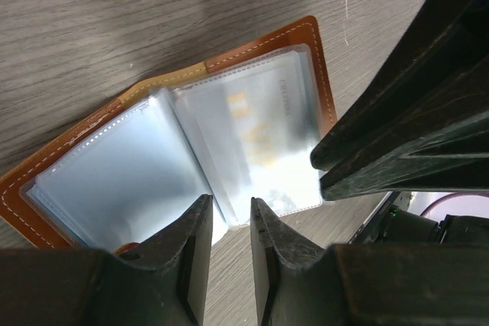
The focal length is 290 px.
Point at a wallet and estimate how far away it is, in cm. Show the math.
Location: (174, 144)
Endpoints: (13, 226), (333, 102)
Apparent size = √((333 − 13)² + (226 − 102)²) = 343 px
True size ≈ 14.5 cm
Distance from the camera = focal length × true size / apparent size = 290 × 14.5 / 343 = 12.3 cm
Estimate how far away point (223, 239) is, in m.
0.196
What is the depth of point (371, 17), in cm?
26.1
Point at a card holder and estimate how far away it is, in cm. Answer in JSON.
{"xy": [7, 200], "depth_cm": 9.9}
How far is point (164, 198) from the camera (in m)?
0.139
